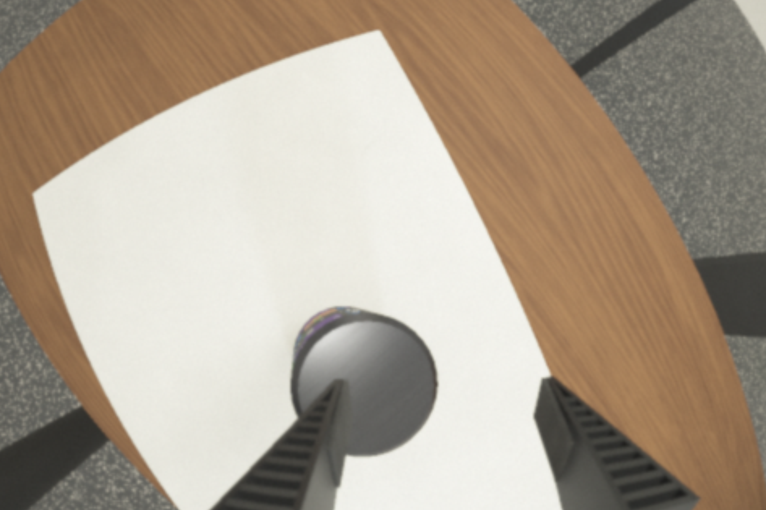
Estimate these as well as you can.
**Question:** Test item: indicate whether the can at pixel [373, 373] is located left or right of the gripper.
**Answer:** left

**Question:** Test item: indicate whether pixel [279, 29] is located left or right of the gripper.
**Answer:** left

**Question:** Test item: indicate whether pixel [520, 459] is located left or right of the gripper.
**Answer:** right

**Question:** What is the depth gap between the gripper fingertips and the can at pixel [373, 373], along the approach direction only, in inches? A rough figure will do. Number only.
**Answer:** 2

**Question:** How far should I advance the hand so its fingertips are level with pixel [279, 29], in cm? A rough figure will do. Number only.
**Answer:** 24

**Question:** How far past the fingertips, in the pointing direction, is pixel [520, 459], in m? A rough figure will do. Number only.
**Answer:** 0.14

